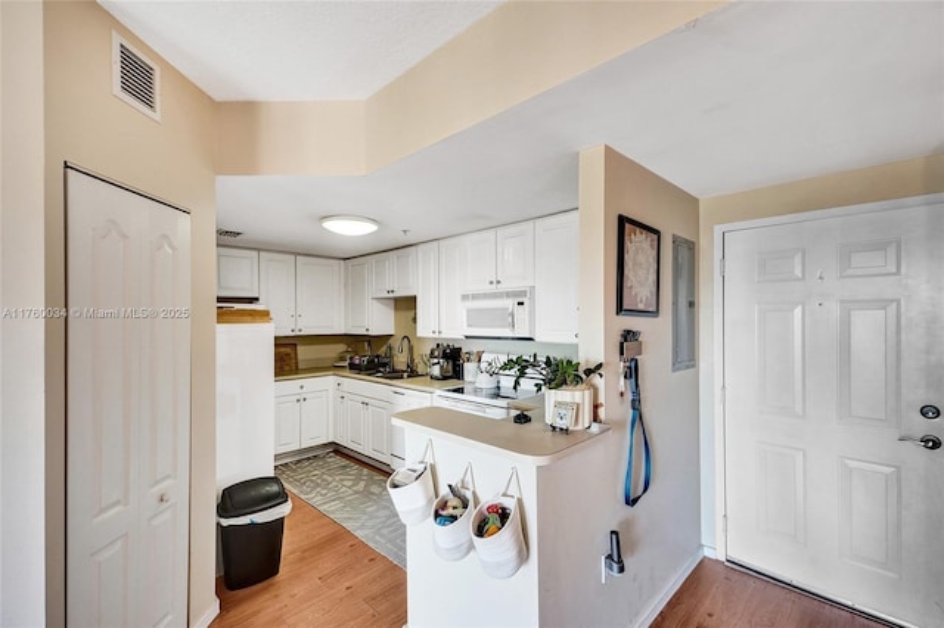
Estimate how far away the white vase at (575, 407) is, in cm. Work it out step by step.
Edge pixels: (543, 406), (593, 406)
True size ≈ 20.4 cm
Size in pixels = 593 − 543 = 50 px
Focal length ≈ 390 px
Distance from the camera = focal length × true size ÷ size in pixels = 390 × 20.4 ÷ 50 = 159.1 cm
